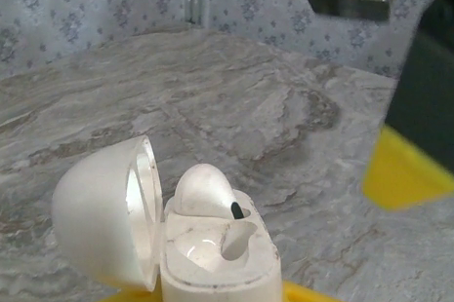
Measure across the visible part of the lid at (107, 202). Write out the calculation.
Actual span ~ 2.6 cm
Edges: (107, 146), (107, 283)
Span in the image = 283 - 146 = 137 px
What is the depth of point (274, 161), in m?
0.412
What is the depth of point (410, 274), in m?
0.299
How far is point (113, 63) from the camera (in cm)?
59.7
